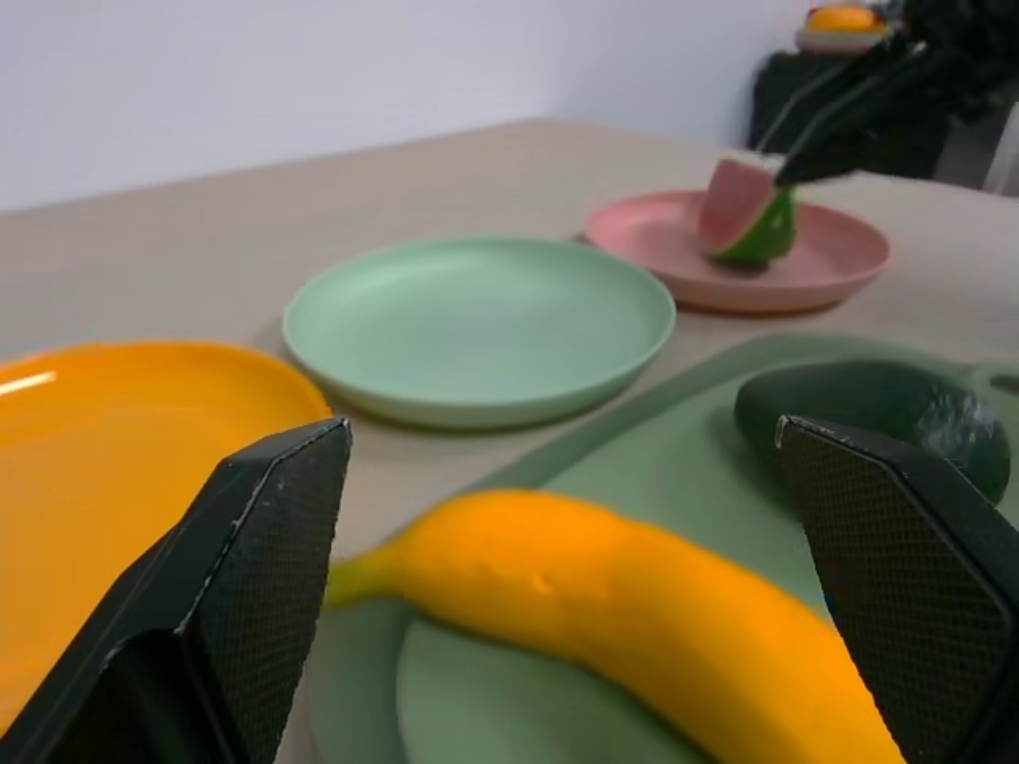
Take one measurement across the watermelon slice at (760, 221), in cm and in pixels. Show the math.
Actual size ≈ 5.7 cm
Edges: (702, 202), (793, 232)
Size in the image = sqrt((793 - 702)^2 + (232 - 202)^2) = 96 px
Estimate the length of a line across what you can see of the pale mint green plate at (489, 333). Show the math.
Actual size ≈ 17.3 cm
Edges: (284, 333), (669, 333)
Size in the image = 669 - 284 = 385 px
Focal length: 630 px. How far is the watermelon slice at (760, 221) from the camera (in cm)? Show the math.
Depth = focal length * actual size / size in the image = 630 * 5.7 / 96 = 37.4 cm
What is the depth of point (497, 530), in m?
0.160
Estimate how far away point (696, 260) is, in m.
0.398
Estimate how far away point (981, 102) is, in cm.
24.6
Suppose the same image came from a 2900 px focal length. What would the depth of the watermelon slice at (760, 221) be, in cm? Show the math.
Depth = focal length * actual size / size in the image = 2900 * 5.7 / 96 = 172.2 cm
